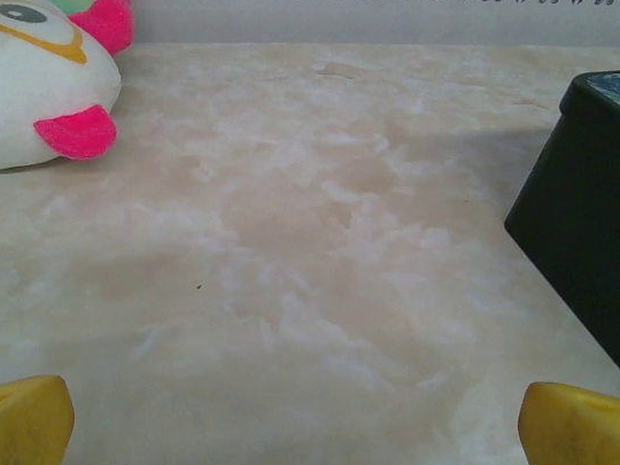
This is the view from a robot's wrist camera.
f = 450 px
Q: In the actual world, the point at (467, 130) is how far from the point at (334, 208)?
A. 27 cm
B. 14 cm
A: B
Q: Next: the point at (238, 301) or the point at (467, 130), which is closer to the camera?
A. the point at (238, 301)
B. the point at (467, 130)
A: A
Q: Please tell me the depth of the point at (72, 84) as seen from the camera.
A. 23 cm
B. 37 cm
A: A
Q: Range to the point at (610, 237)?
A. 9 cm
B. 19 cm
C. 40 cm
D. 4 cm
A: B
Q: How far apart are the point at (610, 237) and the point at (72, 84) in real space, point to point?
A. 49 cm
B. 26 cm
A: B
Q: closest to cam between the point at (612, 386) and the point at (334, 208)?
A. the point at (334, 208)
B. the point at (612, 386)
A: B
